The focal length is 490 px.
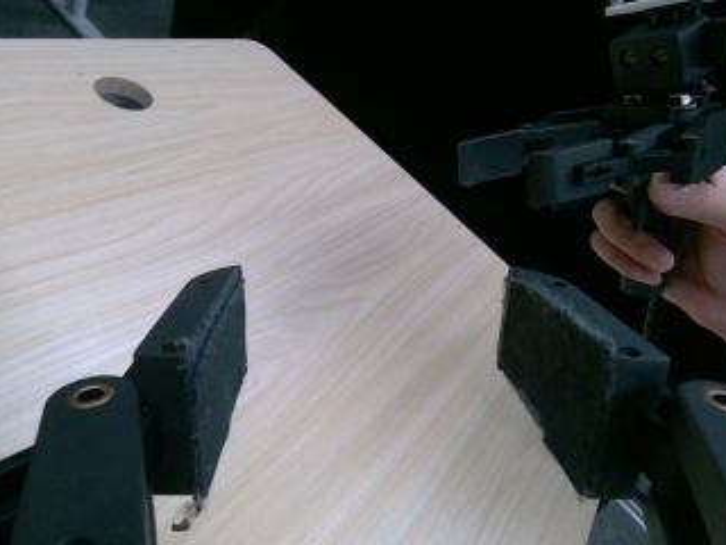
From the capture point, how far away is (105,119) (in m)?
0.395

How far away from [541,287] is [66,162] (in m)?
0.365

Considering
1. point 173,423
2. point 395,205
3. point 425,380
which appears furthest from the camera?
point 395,205

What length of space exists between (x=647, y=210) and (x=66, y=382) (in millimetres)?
319

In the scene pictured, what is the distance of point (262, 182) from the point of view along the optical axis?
1.442 feet

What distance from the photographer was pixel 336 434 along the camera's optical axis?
0.310m

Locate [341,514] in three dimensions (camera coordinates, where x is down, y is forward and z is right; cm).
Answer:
(13.7, 27.7, -1.3)

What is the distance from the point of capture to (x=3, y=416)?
0.737 ft

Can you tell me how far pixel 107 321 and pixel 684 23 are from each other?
0.347 metres

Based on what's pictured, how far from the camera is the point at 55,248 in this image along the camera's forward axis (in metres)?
0.296

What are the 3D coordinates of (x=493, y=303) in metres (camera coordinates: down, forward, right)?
(0.030, 0.489, 0.126)

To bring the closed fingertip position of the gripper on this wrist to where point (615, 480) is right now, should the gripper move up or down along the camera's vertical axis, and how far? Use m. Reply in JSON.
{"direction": "down", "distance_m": 0.023}

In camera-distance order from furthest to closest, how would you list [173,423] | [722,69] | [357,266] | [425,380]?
[357,266] → [425,380] → [722,69] → [173,423]

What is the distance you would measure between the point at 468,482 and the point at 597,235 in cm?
18.2

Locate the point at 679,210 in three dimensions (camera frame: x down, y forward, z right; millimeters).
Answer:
(-31, 254, 157)

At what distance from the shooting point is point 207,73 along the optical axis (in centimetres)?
51.7

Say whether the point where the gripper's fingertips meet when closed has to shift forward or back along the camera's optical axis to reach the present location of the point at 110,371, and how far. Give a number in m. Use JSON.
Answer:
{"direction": "forward", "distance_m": 0.150}

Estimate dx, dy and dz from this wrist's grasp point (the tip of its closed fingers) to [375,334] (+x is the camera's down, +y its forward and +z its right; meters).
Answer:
(0.041, 0.270, 0.007)

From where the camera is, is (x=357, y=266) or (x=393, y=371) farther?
(x=357, y=266)

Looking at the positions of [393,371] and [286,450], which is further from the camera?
[393,371]

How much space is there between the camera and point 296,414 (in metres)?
0.305

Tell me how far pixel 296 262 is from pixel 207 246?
7.1 centimetres

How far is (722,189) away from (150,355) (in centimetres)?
28.9

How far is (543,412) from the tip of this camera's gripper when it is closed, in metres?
0.043

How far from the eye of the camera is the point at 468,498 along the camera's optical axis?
0.327 meters

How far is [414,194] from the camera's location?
0.555m

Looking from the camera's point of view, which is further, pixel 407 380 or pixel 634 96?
pixel 407 380
